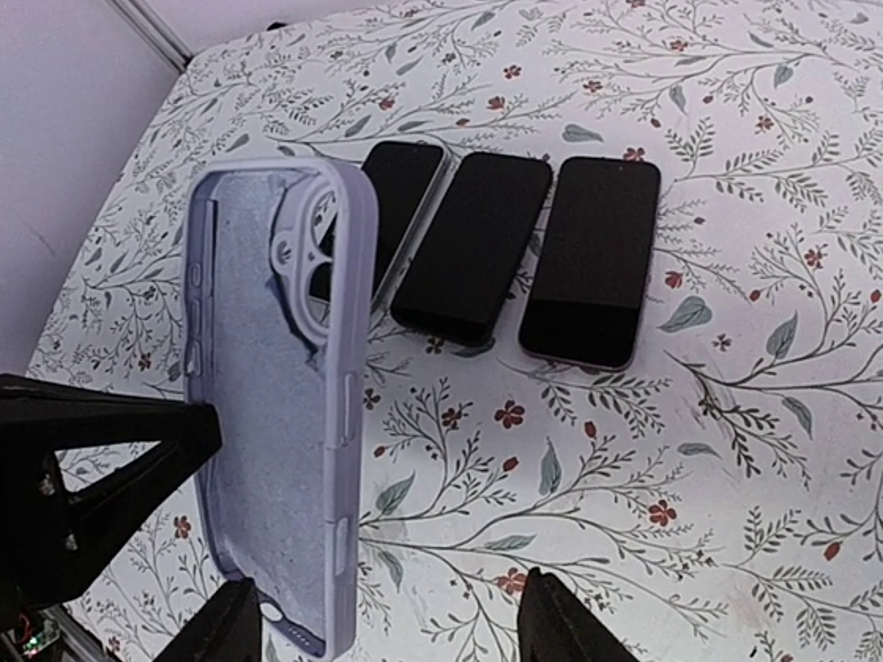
- Between saying the phone case seen at column 275, row 357 is on the photo's right and saying it is on the photo's left, which is the mistake, the first or the second?
= the first
- To tow the phone case seen at column 275, row 357 further from the centre of the photo, which side of it should the rope be tied to, left or right?
= left
